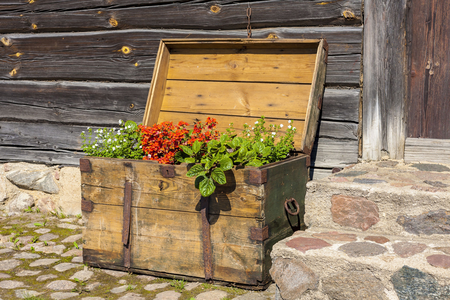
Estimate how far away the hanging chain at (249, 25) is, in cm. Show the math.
Edge pixels: (248, 2), (248, 38)
Physical size ≈ 30.0 cm
Size in the image = 38 - 2 = 36 px
Focal length ≈ 400 px
Distance from the camera = focal length × physical size / size in the image = 400 × 30.0 / 36 = 333.3 cm
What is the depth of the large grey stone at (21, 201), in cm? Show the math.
Edge pixels: (9, 208), (33, 197)
Physical size ≈ 28.8 cm
Size in the image = √((33 - 9)² + (208 - 197)²) = 26 px
Distance from the camera = focal length × physical size / size in the image = 400 × 28.8 / 26 = 443.1 cm
